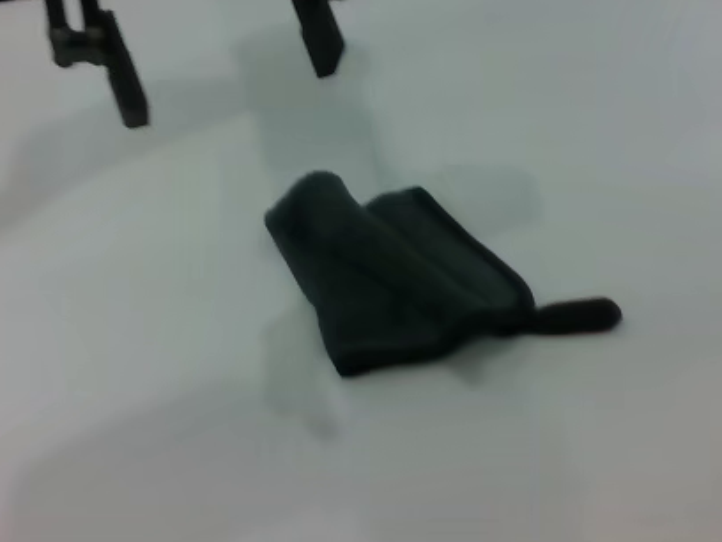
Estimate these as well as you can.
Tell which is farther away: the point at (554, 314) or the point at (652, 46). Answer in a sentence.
I'd go with the point at (652, 46).
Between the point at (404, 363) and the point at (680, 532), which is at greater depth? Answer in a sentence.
It would be the point at (404, 363).
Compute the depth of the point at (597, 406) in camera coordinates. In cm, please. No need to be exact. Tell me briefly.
Roughly 44cm.
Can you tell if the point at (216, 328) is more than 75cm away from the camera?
no
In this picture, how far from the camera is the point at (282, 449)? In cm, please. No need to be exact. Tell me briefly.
Depth: 43cm.
